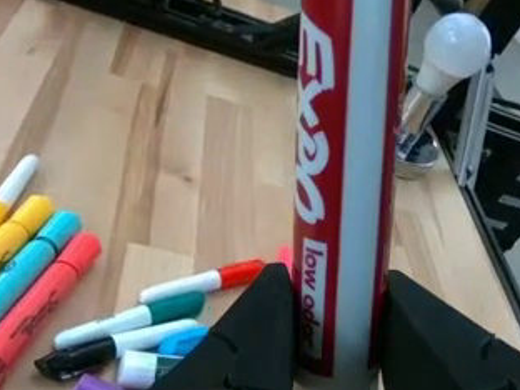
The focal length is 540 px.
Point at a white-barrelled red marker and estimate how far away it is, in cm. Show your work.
Pixel: (354, 144)
Edges: (296, 167), (394, 171)
Apparent size = sqrt((394 - 296)^2 + (171 - 167)^2) = 98 px
True size ≈ 1.6 cm
Depth = focal length * true size / apparent size = 540 * 1.6 / 98 = 8.8 cm
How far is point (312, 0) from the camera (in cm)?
7.8
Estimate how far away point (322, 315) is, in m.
0.091
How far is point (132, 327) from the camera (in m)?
0.293
